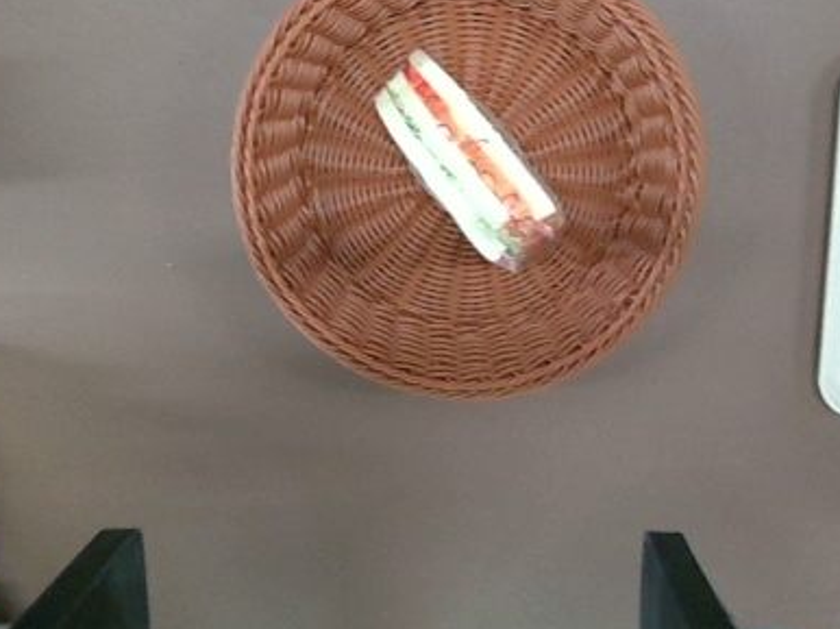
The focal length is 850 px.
sideways and vertical correction to aim the gripper at the sandwich at column 466, row 157 (meters)? 0.016 to the right / 0.065 up
how far ahead of the gripper tips is the sandwich at column 466, row 157 along its axis
(in meters) Leave out the unit. 0.336
